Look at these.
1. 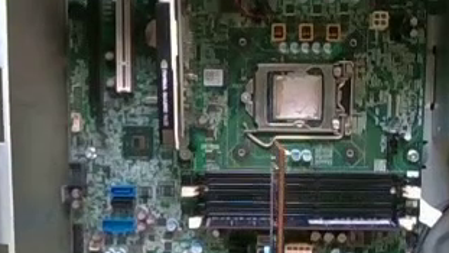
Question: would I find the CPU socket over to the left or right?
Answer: Right.

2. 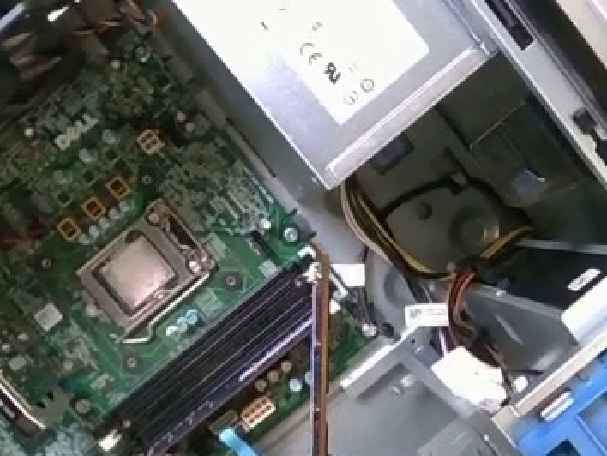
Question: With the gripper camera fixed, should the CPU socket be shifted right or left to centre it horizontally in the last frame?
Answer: Right.

